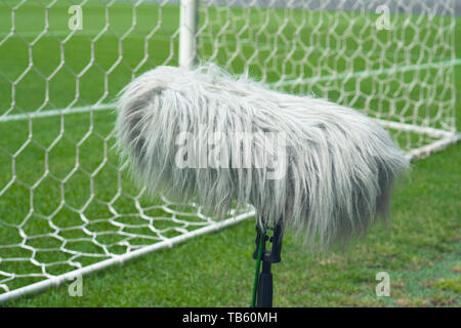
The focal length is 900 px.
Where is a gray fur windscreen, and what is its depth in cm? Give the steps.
Pixel: (257, 151)
Opposite edges: (118, 112), (390, 190)
Apparent span = √((390 - 118)² + (190 - 112)²) = 283 px
Real span ≈ 40.0 cm
Distance = focal length × real span / apparent span = 900 × 40.0 / 283 = 127.2 cm
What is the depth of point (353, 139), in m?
1.28
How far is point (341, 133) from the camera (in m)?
1.28
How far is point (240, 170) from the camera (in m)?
1.25
